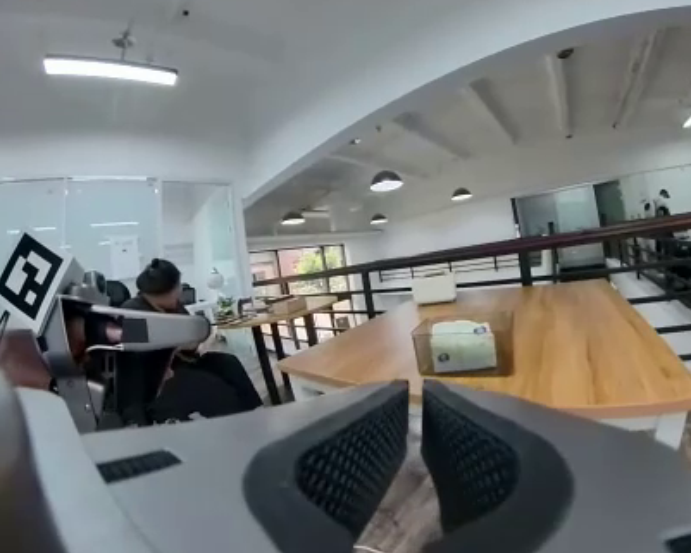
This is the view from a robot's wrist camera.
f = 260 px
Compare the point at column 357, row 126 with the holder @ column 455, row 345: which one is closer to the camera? holder @ column 455, row 345
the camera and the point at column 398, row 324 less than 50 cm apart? No
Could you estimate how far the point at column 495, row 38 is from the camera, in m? 1.065
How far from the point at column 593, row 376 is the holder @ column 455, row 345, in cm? 28.1
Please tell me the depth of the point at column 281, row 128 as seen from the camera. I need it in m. 2.913
